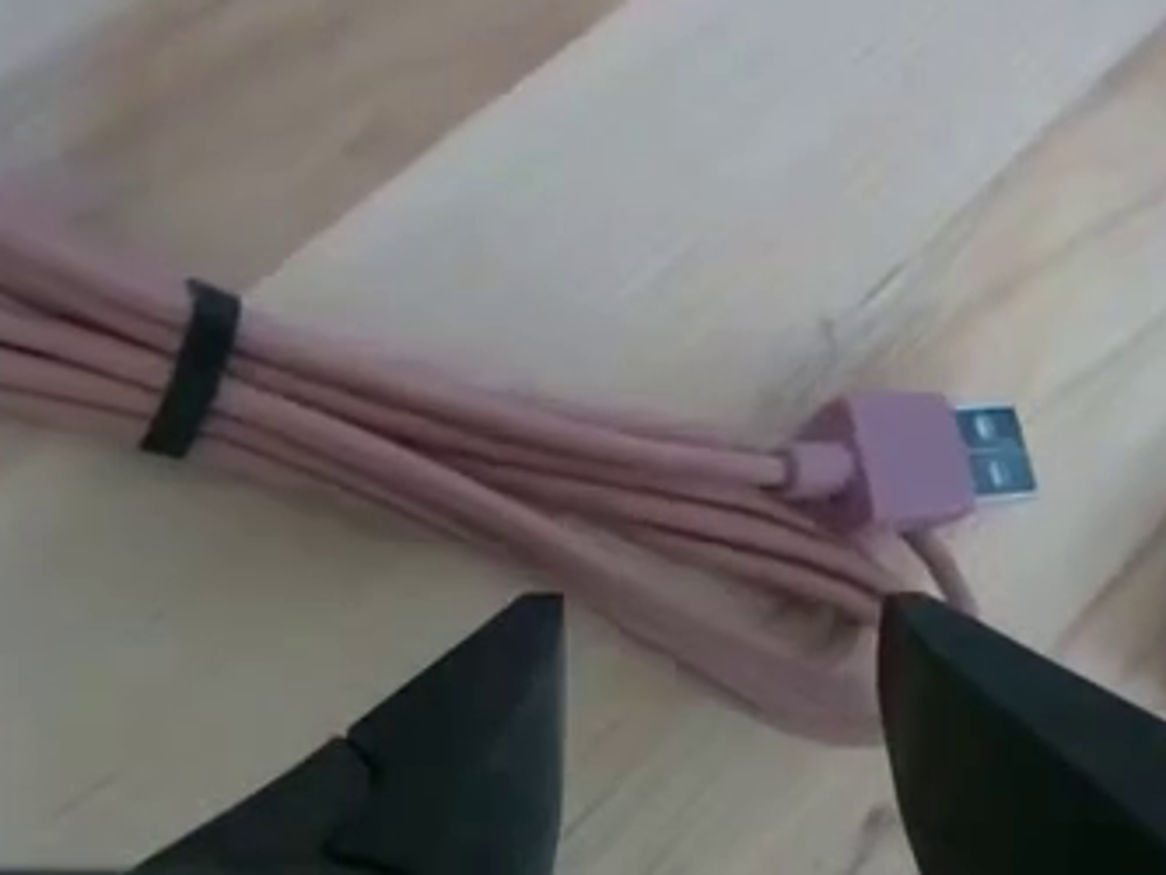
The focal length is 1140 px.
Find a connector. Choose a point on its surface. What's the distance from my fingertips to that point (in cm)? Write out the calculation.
Where the fingertips would meet: pixel (732, 654), depth ≈ 11.0 cm
Connector: pixel (943, 460), depth ≈ 13.1 cm
Ahead = object depth − fingertip depth = 13.1 − 11.0 = 2.1 cm
Right of the fingertips ≈ 2.7 cm
Down from the fingertips ≈ -1.9 cm
Distance = √(ahead² + right² + down²) = √(2.1² + 2.7² + (-1.9)²) = 3.9 cm
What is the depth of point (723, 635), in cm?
13.1
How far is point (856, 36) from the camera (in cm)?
13.5
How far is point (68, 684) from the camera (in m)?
0.11
